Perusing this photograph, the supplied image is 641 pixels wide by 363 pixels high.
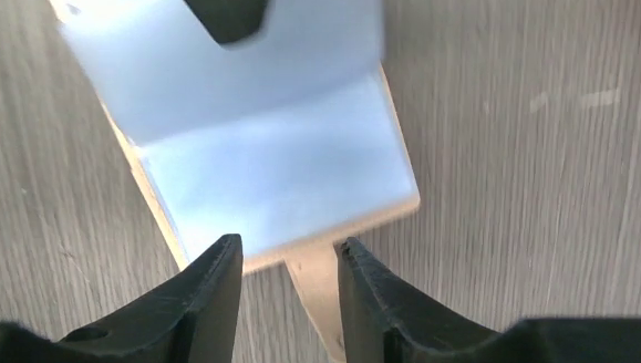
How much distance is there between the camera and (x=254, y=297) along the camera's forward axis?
0.676 ft

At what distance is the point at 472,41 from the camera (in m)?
0.19

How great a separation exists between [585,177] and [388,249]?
0.09 metres

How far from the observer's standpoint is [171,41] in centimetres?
15.6

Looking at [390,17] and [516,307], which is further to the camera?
[516,307]

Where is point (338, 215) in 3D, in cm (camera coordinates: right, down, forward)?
(0.7, 1.3, 19.2)

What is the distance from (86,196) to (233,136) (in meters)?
0.07

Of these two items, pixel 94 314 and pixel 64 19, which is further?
pixel 94 314

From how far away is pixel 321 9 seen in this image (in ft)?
0.52

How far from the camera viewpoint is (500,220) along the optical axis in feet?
0.69

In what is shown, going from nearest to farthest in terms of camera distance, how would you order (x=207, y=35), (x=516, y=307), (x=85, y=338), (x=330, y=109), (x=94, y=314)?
(x=85, y=338), (x=207, y=35), (x=330, y=109), (x=94, y=314), (x=516, y=307)

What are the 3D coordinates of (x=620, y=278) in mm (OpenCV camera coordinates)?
(140, 45, 228)

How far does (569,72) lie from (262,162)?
12.9cm

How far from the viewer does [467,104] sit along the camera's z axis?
196 millimetres

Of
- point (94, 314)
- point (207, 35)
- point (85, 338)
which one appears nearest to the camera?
point (85, 338)

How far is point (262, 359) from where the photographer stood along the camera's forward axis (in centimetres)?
21.5

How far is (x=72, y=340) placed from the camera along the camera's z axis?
69 millimetres

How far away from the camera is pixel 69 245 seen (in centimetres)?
18.9

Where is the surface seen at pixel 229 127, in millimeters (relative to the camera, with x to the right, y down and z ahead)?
(-33, -20, 175)

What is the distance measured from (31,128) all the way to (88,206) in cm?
3.6

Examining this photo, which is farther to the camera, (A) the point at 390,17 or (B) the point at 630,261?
(B) the point at 630,261

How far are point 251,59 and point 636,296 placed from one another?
210 mm
